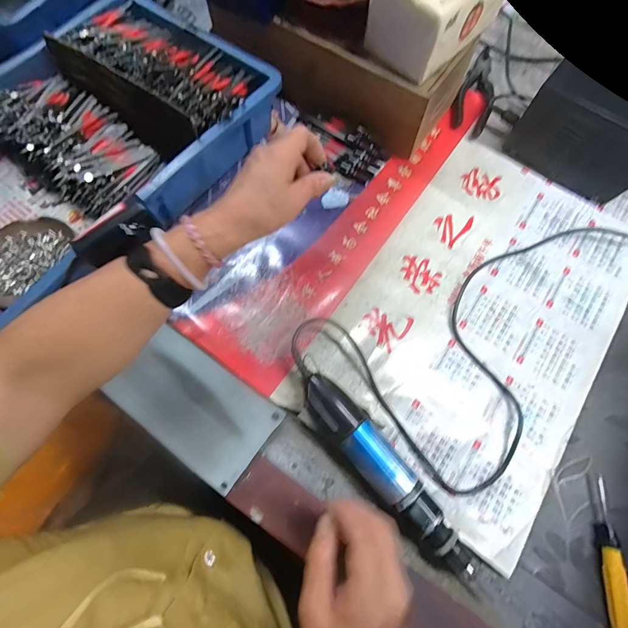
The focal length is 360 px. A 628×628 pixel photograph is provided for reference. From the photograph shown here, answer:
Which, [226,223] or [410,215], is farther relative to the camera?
[410,215]

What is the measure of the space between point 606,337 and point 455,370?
0.18 metres

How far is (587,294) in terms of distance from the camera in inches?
17.08

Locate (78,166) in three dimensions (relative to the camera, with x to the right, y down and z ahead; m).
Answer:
(-0.273, -0.171, 0.419)

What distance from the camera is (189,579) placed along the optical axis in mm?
293

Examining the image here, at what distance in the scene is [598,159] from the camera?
0.44 meters

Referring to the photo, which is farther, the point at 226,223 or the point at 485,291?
the point at 485,291

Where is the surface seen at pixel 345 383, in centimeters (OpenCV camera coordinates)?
(3.3, 7.4, 38.7)

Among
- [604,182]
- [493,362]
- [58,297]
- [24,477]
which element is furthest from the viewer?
[24,477]

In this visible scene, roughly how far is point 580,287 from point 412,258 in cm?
20.4

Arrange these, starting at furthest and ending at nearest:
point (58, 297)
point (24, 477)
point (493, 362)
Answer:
point (24, 477)
point (493, 362)
point (58, 297)

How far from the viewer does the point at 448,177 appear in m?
0.49

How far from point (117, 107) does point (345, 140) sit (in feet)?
0.96

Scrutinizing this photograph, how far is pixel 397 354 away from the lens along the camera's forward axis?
0.40 metres

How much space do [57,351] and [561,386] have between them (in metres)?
0.48

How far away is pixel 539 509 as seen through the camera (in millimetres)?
346

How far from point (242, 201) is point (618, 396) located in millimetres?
438

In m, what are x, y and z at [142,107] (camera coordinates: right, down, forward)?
(-0.226, -0.272, 0.477)

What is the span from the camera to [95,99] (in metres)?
0.46

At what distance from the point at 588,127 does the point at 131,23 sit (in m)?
0.61

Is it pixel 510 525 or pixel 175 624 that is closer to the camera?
pixel 175 624

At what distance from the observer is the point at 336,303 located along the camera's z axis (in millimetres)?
423

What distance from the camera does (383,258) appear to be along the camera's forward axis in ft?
1.46
